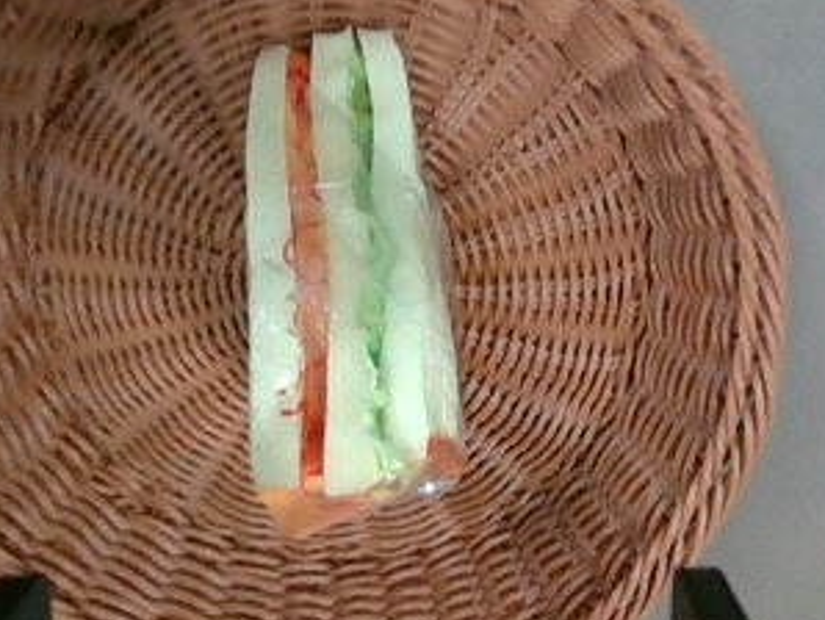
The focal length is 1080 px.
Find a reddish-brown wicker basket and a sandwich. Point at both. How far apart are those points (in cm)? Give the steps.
Reddish-brown wicker basket: at (42, 203), depth ≈ 36.3 cm
Sandwich: at (355, 424), depth ≈ 27.0 cm
Difference in the image plane ≈ 13.1 cm
Depth difference = 36.3 − 27.0 = 9.3 cm
Straight-line distance = √(difference in the image plane² + depth difference²) = √(13.1² + 9.3²) = 16.1 cm
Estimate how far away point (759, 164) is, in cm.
31.9
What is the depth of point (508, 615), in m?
0.36
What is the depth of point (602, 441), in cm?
37.9
